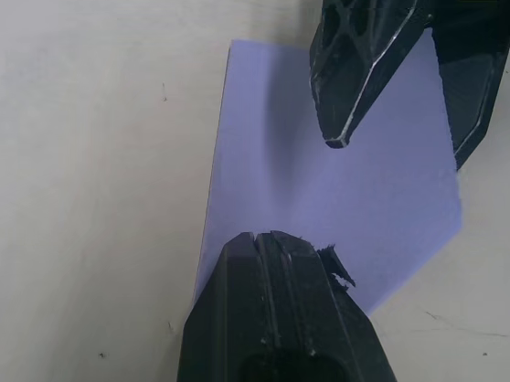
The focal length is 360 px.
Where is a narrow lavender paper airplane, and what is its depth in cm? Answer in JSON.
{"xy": [378, 198], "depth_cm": 9.9}
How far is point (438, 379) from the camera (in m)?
0.096
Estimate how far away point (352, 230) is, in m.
0.097
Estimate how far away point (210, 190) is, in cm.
10.6
